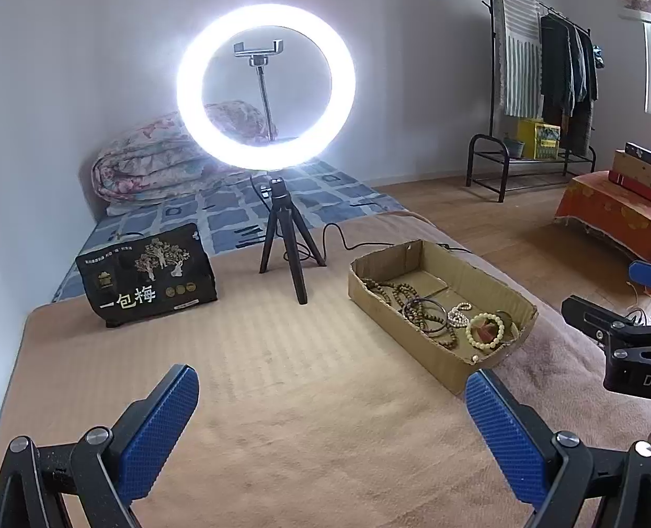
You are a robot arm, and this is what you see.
the depth at the blanket-covered bed at (x=275, y=418)? (Unit: meters) Use a full sentence.
Answer:
Measured from the camera, the blanket-covered bed at (x=275, y=418) is 0.341 m away.
The surface at (x=170, y=149) — depth? (Unit: meters) Use a full sentence.
Answer:
The surface at (x=170, y=149) sits 1.050 m from the camera.
How far into the scene is the surface at (x=161, y=53), counting from the camera? (Unit: meters) Use a full sentence.
Answer:
From where the picture was taken, the surface at (x=161, y=53) is about 1.157 m away.
Straight-line distance, the surface at (x=490, y=37) to the blanket-covered bed at (x=275, y=418)? (Unit: meters) Use a full sentence.
Answer:
The vector from the surface at (x=490, y=37) to the blanket-covered bed at (x=275, y=418) has a length of 2.668 m.
Camera-to-surface at (x=477, y=483) range? (Unit: meters) Use a full sentence.
Answer:
Looking through the camera, the surface at (x=477, y=483) is about 0.246 m away.
What's the camera depth reading for the surface at (x=430, y=385)? (Unit: meters) Use a full sentence.
Answer:
The surface at (x=430, y=385) is at a depth of 0.367 m.
